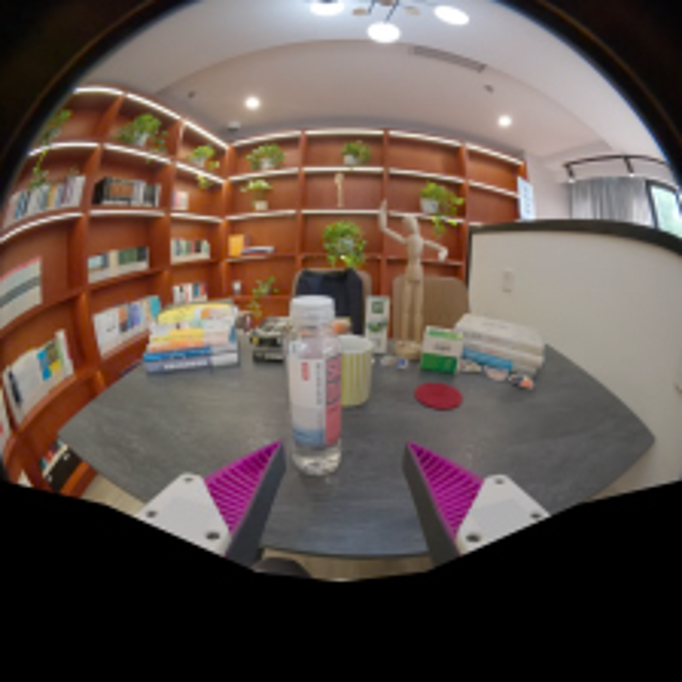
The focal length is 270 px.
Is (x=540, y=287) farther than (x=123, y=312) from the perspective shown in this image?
No

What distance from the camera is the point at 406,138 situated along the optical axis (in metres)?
1.967

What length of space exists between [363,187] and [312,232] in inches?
27.24

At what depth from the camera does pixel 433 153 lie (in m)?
2.063

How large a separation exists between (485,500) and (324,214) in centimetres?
269.0

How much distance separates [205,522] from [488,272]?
1.370 metres

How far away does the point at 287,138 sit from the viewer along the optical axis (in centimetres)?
202.5

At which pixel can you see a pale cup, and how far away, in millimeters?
[357,369], 420 millimeters

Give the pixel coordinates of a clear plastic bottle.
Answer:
(315, 385)

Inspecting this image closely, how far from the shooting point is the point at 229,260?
255.7 centimetres

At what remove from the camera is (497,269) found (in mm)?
1042

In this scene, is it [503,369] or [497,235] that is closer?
[503,369]

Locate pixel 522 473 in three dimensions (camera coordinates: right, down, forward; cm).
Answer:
(24.7, 18.5, 26.6)

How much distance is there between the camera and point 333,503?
255mm

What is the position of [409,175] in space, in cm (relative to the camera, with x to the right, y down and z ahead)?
(63.1, -155.4, 210.7)

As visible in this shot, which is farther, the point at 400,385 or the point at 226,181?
the point at 226,181

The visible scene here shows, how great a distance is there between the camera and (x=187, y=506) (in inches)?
2.64

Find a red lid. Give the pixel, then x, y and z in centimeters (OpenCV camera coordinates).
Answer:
(439, 394), at (18.5, 10.4, 47.7)

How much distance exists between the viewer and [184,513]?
0.207 ft

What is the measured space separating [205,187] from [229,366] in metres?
2.329
